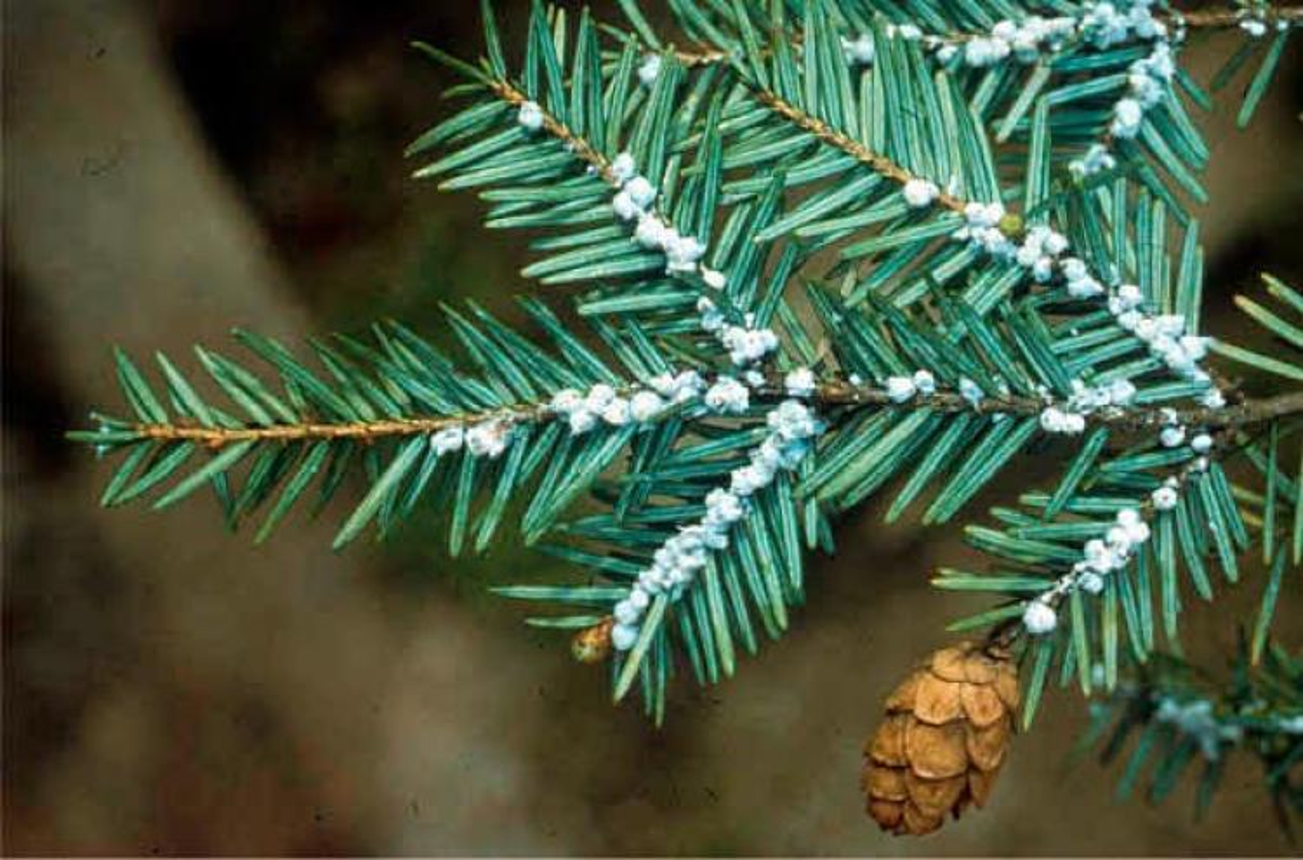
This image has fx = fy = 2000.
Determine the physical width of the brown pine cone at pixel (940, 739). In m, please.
Approx. 0.012m.
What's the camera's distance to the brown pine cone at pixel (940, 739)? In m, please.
Approx. 0.178m.
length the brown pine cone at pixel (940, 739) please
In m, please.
Approx. 0.019m.
